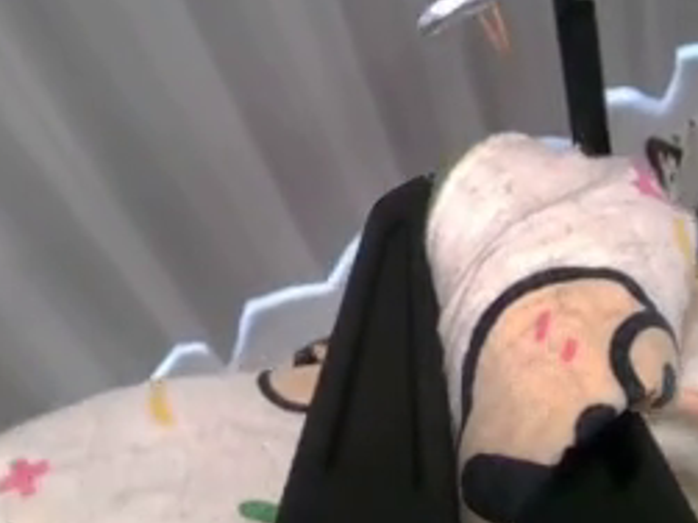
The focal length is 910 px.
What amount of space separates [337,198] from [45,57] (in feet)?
1.91

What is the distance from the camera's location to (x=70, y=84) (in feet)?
4.19

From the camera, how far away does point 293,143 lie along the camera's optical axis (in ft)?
4.94

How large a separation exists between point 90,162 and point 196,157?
168 mm

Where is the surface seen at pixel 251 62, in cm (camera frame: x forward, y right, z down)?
(138.0, -14.7, -30.4)

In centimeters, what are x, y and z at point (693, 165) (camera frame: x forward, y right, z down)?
(114.6, 44.4, -12.3)

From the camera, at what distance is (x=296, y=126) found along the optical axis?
1491 mm

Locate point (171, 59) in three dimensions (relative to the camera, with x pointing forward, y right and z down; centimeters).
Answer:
(132.1, -25.9, -29.5)

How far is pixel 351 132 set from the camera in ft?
5.05

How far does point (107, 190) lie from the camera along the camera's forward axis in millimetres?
1394

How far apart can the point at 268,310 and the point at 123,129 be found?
49.8 centimetres

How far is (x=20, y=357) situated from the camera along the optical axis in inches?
60.18

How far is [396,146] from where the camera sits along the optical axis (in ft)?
5.24

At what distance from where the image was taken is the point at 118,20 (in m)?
1.26

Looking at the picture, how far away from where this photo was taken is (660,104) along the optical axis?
5.904 ft
